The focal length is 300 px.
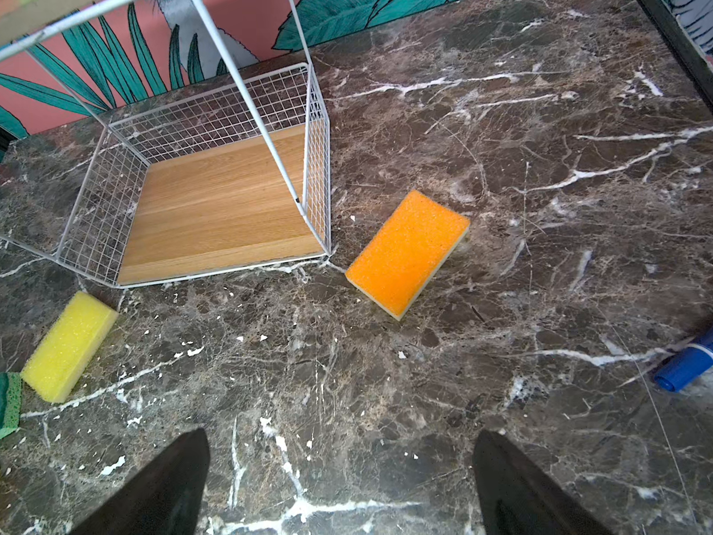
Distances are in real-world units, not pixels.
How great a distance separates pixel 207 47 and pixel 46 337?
0.501 m

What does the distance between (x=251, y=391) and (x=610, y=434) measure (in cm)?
30.7

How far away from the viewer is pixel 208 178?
420 mm

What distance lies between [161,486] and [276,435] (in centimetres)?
23.8

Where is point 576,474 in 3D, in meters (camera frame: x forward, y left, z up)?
(0.230, -0.164, -0.145)

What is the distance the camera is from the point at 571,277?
0.285m

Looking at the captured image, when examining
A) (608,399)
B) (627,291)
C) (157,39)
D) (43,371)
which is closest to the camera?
(608,399)

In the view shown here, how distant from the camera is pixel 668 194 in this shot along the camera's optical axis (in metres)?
0.298

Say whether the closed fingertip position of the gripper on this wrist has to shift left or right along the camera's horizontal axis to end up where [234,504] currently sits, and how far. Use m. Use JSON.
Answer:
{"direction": "left", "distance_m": 0.106}

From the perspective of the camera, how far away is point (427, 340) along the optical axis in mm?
287

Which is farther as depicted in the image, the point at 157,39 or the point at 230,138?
the point at 157,39

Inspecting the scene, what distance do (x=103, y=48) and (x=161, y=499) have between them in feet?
2.410

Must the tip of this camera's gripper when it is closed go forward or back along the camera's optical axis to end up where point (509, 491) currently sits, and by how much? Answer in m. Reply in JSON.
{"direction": "back", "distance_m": 0.017}

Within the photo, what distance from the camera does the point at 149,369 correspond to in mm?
333

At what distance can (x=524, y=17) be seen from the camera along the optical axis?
426mm

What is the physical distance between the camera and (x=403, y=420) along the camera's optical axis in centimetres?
26.5

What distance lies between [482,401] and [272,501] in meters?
0.203

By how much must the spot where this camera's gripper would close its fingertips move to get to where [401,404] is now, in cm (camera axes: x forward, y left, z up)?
(17.8, -4.6, -6.3)

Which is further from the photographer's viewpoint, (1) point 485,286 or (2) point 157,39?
(2) point 157,39

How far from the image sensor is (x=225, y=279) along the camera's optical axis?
0.360 meters

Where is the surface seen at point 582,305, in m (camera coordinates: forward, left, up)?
(0.275, -0.196, -0.031)

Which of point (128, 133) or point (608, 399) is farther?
point (128, 133)

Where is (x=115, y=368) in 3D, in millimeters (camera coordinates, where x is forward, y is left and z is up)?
(343, 295, -115)

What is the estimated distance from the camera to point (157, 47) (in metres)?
0.522

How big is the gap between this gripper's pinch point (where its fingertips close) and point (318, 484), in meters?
0.209

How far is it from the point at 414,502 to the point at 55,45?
2.737 ft

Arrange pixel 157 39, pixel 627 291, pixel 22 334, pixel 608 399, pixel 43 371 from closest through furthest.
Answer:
pixel 608 399 → pixel 627 291 → pixel 43 371 → pixel 22 334 → pixel 157 39
